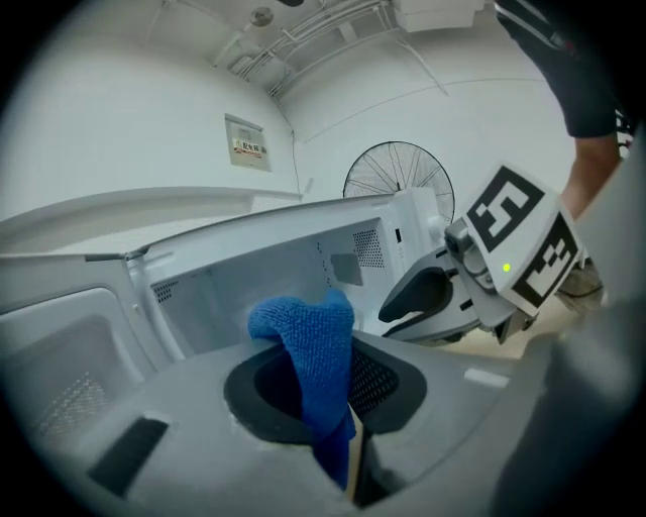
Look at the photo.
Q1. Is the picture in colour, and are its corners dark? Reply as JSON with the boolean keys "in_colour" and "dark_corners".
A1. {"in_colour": true, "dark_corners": true}

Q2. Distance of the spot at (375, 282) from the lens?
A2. 26.3 centimeters.

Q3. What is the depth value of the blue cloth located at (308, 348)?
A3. 6.2 centimeters.

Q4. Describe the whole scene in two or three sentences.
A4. A wide-angle view from a gripper shows a blue cloth held in its jaws, with an open white microwave just beyond. Another gripper with square black-and-white markers is on the right, near a person's arm. Behind them are white walls, a spoked wheel and pipes along the ceiling.

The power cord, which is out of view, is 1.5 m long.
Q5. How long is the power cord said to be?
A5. 1.5 m

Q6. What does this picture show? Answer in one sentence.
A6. A gripper holds a blue cloth in front of an open white microwave, with a second gripper bearing black-and-white markers to the right.

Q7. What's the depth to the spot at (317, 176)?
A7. 158.9 centimeters.

